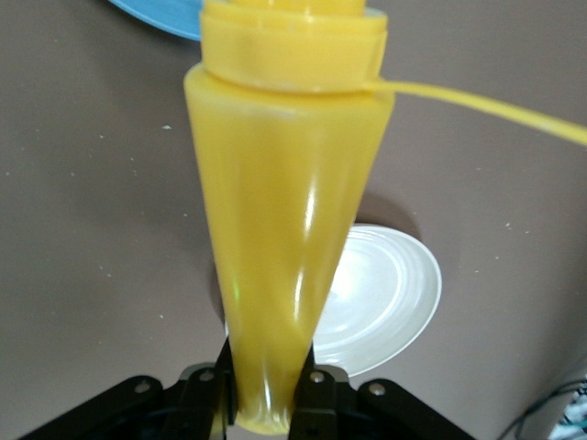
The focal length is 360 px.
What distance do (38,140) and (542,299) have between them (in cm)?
51.6

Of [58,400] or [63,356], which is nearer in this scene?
[63,356]

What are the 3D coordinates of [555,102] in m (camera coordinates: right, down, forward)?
(0.206, -0.095, 0.279)

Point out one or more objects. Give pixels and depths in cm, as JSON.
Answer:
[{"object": "beige-white plate", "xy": [385, 293], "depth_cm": 34.8}, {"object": "yellow squeeze bottle", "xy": [285, 229], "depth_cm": 12.0}]

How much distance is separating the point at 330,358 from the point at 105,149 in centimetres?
29.1

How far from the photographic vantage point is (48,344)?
0.308m

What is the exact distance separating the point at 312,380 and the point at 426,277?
240 millimetres

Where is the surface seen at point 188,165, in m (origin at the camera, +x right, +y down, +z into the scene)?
(-0.075, -0.039, 0.248)

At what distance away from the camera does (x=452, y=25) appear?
23.2 centimetres

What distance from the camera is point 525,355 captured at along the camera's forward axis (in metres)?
0.479

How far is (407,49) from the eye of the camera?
0.771 ft

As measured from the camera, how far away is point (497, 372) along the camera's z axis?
1.611 feet

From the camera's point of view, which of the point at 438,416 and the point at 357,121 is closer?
the point at 438,416

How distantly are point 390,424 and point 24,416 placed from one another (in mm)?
414

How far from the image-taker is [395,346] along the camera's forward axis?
36.7cm

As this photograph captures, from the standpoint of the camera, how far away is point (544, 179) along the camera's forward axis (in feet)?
1.046

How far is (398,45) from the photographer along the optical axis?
0.764 feet

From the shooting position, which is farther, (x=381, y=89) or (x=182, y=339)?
(x=182, y=339)
